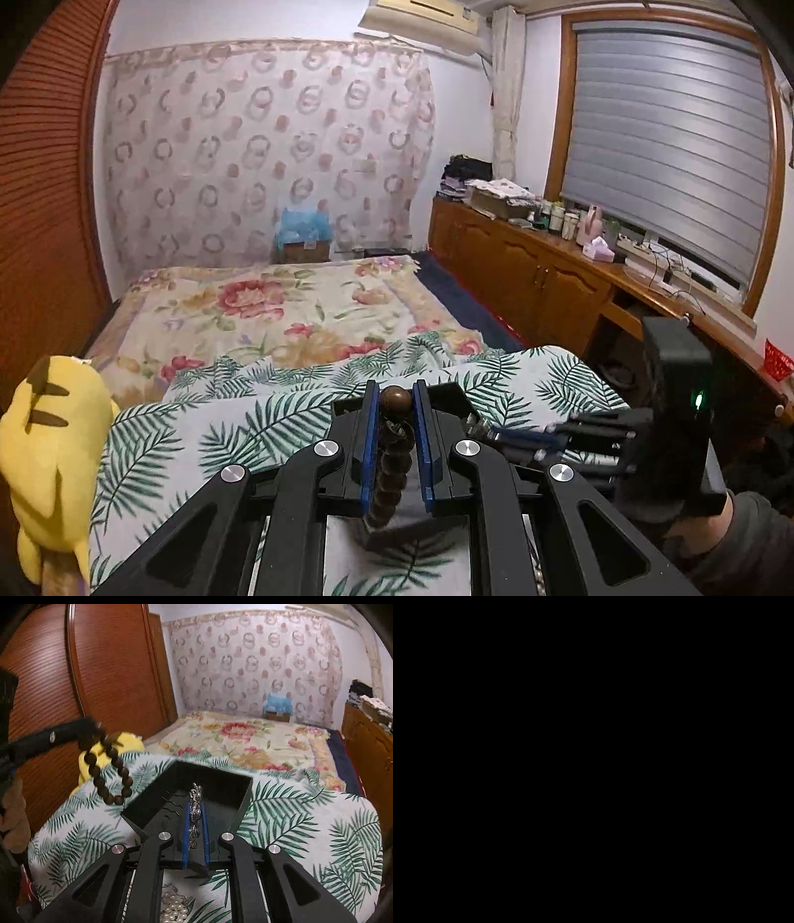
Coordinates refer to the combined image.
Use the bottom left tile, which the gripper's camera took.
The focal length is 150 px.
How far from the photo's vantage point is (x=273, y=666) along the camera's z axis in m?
1.340

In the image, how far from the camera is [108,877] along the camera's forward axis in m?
0.047

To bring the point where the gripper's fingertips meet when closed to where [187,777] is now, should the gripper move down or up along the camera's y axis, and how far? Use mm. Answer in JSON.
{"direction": "up", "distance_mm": 23}

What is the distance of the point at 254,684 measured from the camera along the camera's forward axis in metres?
1.598

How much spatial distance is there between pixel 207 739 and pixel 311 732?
0.839 metres

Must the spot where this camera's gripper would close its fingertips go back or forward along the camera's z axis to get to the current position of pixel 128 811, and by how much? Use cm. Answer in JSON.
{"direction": "forward", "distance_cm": 5.1}

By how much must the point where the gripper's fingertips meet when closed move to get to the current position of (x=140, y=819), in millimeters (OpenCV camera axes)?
(-80, 35, 72)

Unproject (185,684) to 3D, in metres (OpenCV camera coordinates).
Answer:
(-0.158, -1.270, 1.990)

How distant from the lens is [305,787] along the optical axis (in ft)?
0.702

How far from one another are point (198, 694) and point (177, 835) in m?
2.238

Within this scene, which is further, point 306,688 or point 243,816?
point 306,688

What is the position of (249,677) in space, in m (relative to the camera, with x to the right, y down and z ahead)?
(0.675, -1.158, 1.572)

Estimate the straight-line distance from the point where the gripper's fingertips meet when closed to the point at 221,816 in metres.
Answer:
0.095

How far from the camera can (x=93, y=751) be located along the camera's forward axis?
1.913 feet

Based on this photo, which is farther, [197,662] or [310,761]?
[197,662]

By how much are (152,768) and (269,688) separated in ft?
6.161

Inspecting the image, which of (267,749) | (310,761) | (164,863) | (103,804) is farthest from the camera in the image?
(267,749)

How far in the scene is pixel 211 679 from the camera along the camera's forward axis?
1.789 meters

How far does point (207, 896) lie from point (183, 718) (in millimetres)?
1391

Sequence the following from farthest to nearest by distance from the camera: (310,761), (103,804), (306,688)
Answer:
(306,688)
(310,761)
(103,804)

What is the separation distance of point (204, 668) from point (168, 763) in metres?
1.950

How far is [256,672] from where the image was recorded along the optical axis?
1486 millimetres

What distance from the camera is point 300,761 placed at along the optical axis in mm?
686

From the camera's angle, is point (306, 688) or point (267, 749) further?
point (306, 688)

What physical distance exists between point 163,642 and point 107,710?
1616 mm

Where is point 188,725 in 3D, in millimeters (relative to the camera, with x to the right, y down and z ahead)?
(-62, -354, 1188)

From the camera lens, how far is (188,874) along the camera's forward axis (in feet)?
0.492
